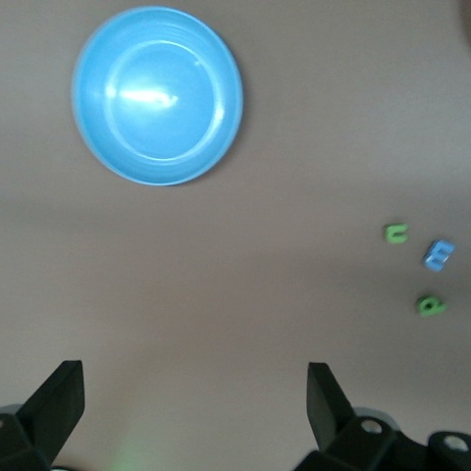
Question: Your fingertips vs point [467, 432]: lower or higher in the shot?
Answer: higher

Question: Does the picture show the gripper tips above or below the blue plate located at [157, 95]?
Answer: below

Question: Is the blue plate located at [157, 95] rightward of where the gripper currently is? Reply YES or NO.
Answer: NO

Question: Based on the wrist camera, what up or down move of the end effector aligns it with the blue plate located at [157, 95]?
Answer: 8.3 in up

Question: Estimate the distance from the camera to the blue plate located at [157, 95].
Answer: 18.2 in

